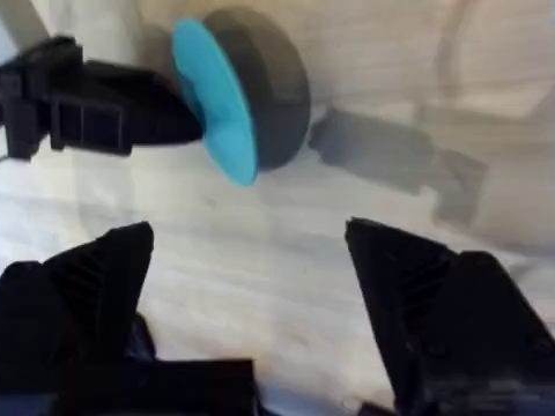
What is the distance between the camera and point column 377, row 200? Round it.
Depth: 0.28 m.
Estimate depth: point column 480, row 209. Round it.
Depth: 0.24 m.
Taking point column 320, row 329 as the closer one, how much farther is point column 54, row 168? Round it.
I'd say 0.15 m.
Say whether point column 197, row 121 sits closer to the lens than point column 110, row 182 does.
Yes.
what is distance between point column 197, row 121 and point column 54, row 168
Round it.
Just about 0.29 m.
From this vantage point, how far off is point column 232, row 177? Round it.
0.31 m.
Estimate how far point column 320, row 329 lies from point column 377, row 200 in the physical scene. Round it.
approx 0.14 m
